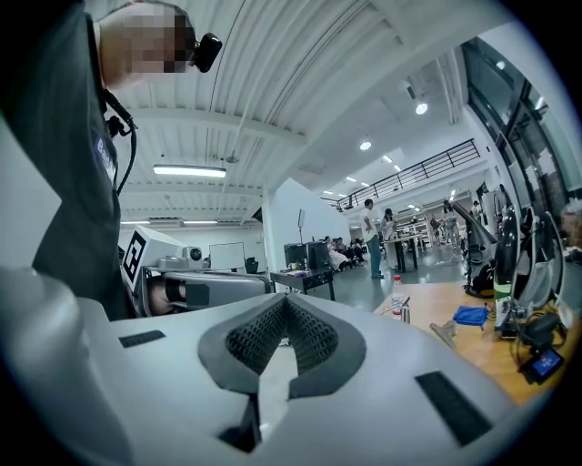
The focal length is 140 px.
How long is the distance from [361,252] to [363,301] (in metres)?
2.775

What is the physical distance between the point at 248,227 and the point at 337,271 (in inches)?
141.61

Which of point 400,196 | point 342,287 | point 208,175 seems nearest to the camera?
point 208,175

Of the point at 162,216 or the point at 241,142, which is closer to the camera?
the point at 241,142

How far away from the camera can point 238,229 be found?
5.036 metres

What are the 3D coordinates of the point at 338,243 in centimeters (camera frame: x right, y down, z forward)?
(164.0, 47.7, 446.4)

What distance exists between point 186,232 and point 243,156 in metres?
3.806

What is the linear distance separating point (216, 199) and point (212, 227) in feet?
4.757

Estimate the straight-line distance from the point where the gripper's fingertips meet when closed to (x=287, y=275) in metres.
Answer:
1.888

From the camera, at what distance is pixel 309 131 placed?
1.776 meters

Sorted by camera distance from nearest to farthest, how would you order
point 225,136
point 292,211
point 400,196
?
point 225,136 → point 292,211 → point 400,196

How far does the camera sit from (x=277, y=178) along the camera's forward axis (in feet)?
8.952

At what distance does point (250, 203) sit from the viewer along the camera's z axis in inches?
168.01

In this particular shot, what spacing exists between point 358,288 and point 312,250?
5.024ft

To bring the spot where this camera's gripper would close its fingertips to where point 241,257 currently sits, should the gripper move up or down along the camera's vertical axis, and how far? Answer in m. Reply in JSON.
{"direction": "down", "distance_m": 0.933}

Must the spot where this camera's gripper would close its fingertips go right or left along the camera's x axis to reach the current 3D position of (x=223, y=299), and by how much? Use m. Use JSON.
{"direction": "left", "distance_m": 0.049}

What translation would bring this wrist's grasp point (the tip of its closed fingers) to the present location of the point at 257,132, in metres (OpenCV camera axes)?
(-0.417, -1.323, 1.447)

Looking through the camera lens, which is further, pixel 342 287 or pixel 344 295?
pixel 342 287

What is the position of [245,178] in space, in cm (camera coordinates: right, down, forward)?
(-101.3, -115.8, 295.8)

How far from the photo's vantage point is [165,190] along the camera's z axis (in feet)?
7.862

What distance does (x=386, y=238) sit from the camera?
3.039 metres

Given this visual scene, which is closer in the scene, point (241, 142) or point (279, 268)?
point (241, 142)

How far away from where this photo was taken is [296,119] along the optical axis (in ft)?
5.276

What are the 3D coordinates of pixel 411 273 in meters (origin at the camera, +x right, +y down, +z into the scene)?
(2.558, 0.932, 2.258)

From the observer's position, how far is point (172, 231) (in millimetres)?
4016

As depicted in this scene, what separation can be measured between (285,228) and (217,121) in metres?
2.583

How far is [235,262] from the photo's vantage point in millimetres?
4542
